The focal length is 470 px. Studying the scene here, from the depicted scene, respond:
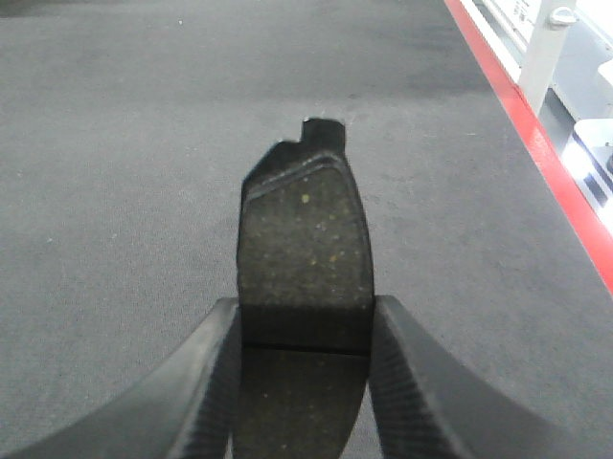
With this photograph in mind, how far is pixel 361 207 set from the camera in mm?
120

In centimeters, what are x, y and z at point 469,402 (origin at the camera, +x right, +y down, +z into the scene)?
(2.6, 3.0, 7.6)

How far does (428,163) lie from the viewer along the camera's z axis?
20.29 inches

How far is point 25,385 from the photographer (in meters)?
0.33

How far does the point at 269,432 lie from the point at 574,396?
281 millimetres

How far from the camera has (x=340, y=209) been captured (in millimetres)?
118

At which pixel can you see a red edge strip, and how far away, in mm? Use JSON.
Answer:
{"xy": [556, 163], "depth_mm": 514}

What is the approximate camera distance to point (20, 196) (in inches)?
18.90

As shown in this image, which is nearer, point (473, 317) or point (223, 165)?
point (473, 317)

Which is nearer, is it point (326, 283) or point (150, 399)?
point (150, 399)

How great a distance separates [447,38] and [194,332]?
0.76 metres

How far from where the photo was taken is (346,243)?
0.388 feet

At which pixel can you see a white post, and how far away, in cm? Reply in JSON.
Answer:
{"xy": [542, 43], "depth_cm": 60.8}

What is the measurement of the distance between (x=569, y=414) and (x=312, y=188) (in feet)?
0.96

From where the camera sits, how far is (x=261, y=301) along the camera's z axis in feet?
0.39

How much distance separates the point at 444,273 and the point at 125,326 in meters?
0.26

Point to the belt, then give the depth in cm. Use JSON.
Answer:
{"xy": [115, 173], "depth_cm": 50.6}

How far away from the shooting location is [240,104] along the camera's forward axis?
61.1 centimetres

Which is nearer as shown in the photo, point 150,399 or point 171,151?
point 150,399

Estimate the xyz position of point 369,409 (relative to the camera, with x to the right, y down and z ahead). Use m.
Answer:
(0.042, 0.130, 0.316)
